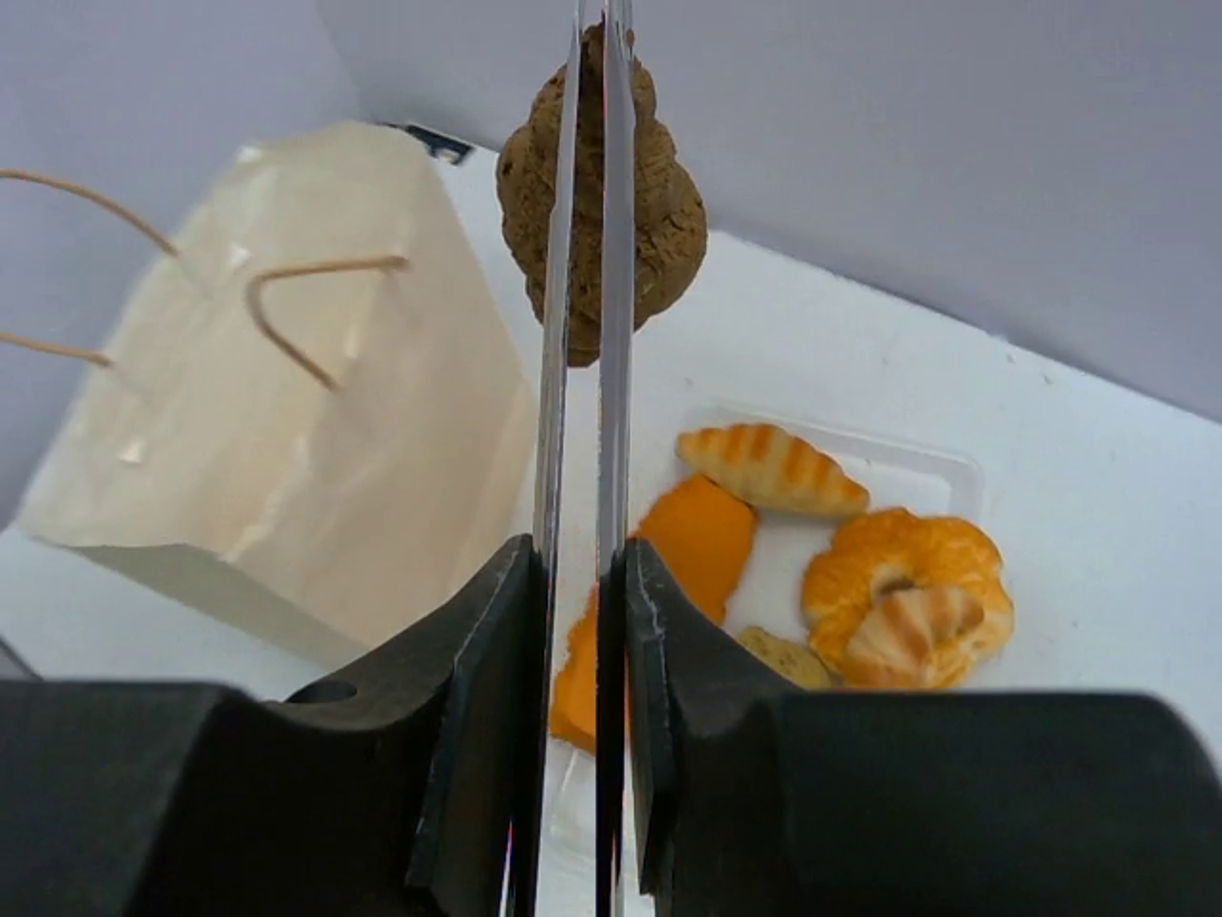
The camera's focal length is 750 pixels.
<question>If you stood in front of the camera looking at it, would the bag near (x=294, y=444) be on your left?</question>
<answer>no</answer>
<question>In a list sorted by increasing x-coordinate, would an object exactly at the image centre come before or after the bag near (x=294, y=444)?</question>
<answer>after</answer>
